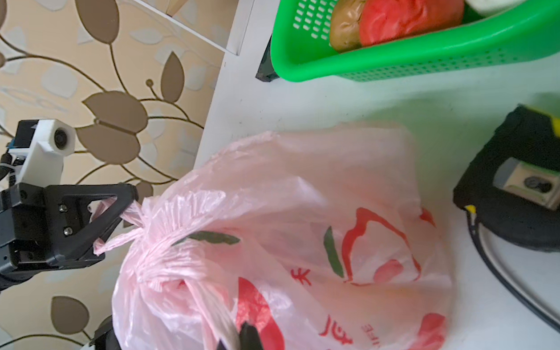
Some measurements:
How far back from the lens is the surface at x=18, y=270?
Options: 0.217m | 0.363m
0.217m

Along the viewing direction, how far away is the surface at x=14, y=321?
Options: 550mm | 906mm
550mm

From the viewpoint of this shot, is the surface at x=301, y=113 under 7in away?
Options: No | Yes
No

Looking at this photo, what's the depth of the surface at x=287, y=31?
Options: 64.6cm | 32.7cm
32.7cm

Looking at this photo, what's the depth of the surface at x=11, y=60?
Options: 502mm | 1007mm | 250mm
502mm

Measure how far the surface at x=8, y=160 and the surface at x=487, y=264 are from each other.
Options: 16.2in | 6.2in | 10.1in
16.2in

